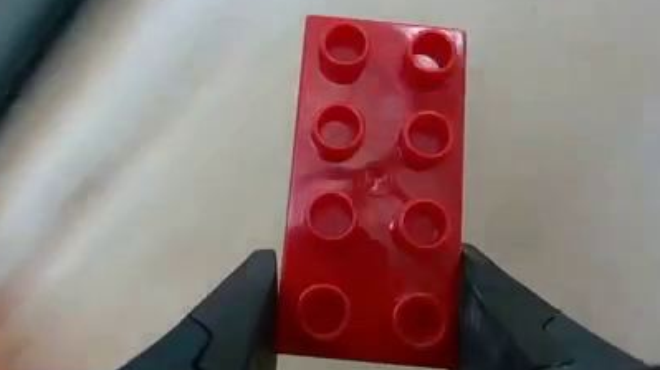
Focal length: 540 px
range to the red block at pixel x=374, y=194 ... 0.09 meters.
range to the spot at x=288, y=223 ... 0.09 meters.
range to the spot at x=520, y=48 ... 0.20 meters.
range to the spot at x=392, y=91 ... 0.10 meters.
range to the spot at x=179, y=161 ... 0.25 meters.
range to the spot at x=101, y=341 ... 0.25 meters.
